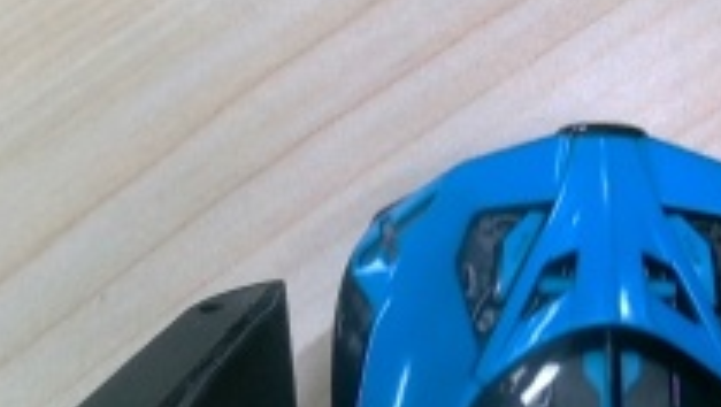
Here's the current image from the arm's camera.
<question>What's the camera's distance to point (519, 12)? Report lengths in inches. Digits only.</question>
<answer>5.1</answer>
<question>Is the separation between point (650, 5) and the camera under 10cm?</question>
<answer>no</answer>
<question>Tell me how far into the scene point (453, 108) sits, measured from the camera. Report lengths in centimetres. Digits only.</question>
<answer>12.5</answer>
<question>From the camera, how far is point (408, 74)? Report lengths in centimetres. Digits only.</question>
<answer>12.9</answer>
